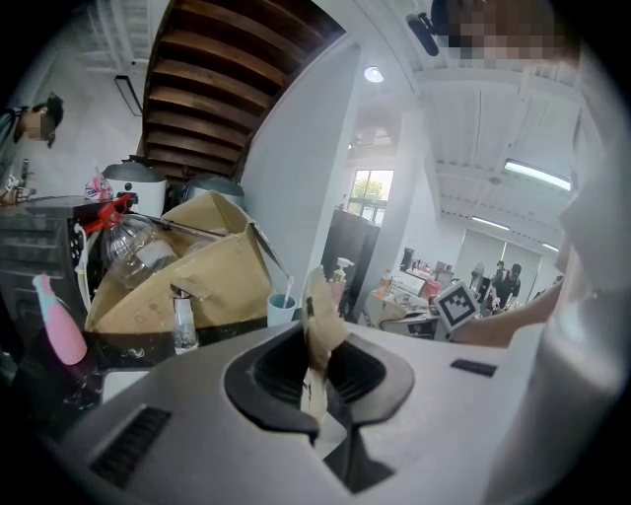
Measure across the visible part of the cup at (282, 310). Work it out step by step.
True span ≈ 6.8 cm
Endpoints: (268, 310), (294, 310)
Apparent span = 294 - 268 = 26 px
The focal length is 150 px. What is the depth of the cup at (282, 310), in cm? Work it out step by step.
Depth = focal length * true span / apparent span = 150 * 6.8 / 26 = 39.2 cm
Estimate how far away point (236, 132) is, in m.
1.321
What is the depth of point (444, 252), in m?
4.320
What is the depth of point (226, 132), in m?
1.253
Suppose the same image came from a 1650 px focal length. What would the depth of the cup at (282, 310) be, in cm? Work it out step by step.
Depth = focal length * true span / apparent span = 1650 * 6.8 / 26 = 431.5 cm
